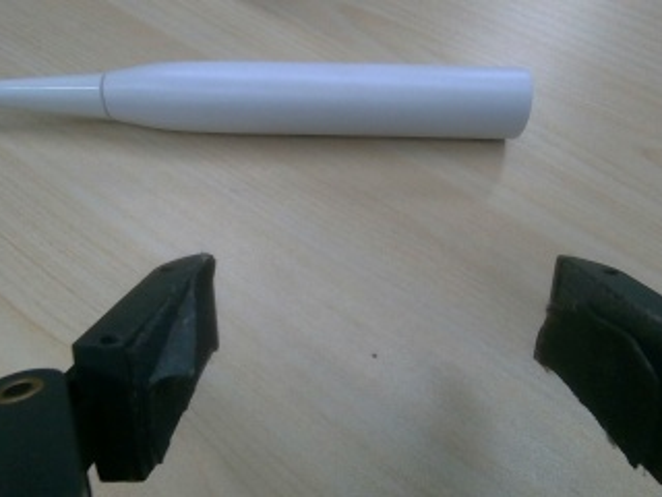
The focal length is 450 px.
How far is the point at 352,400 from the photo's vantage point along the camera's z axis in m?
0.126

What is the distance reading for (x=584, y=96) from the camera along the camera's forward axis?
0.626 ft

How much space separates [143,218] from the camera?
5.93 inches

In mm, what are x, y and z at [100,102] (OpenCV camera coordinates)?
(-80, -51, 157)

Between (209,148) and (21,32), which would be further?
(21,32)

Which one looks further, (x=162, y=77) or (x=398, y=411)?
(x=162, y=77)

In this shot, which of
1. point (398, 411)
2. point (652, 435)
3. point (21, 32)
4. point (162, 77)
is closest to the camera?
point (652, 435)

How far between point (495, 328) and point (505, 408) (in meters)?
0.024

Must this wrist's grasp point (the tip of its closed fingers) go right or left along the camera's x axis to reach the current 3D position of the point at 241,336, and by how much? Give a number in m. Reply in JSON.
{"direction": "left", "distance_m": 0.037}

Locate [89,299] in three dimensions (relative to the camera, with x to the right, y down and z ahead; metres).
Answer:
(-0.073, 0.015, 0.137)

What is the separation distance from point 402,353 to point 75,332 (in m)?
0.096

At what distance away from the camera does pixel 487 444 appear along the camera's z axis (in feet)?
0.402

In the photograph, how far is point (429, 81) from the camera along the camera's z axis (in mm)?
157

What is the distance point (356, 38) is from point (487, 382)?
0.507 ft

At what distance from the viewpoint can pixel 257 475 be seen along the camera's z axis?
0.116m

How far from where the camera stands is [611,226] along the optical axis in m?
0.160

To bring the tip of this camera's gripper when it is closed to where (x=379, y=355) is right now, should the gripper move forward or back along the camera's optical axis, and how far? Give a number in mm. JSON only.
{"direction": "forward", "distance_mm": 21}

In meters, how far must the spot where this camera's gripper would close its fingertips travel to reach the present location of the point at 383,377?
0.036

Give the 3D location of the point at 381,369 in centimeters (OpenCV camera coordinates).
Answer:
(1.5, 3.5, 13.1)

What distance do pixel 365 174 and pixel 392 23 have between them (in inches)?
3.52

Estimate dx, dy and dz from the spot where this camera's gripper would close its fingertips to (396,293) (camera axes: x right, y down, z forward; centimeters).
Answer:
(1.0, 0.8, 3.1)

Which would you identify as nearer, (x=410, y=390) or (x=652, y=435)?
(x=652, y=435)

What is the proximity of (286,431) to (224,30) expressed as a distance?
0.554 feet

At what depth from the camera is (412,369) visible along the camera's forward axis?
0.131 m

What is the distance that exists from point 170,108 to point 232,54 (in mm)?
51

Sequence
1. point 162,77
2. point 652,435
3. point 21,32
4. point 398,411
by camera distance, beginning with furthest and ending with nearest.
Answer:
point 21,32
point 162,77
point 398,411
point 652,435

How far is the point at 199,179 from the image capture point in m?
0.160
